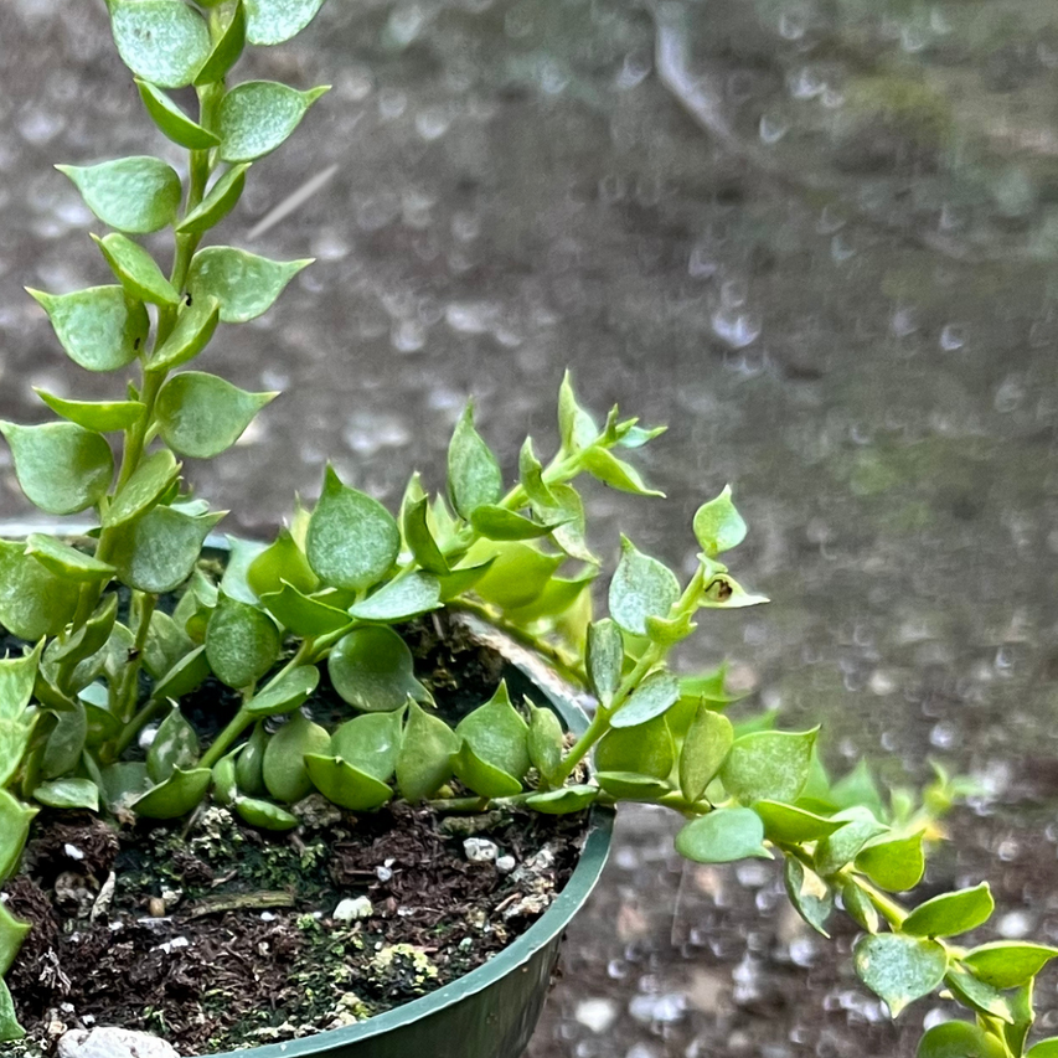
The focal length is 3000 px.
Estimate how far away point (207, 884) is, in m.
0.39
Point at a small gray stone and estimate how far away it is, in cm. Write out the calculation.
Position in the image: (112, 1046)
Opposite edges: (56, 1046), (179, 1053)
Apparent size = sqrt((179 - 56)^2 + (1053 - 1046)^2) = 123 px
Real size ≈ 1.5 cm
Distance = focal length * real size / apparent size = 3000 * 1.5 / 123 = 36.6 cm
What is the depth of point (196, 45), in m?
0.34
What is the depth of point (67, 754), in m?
0.38
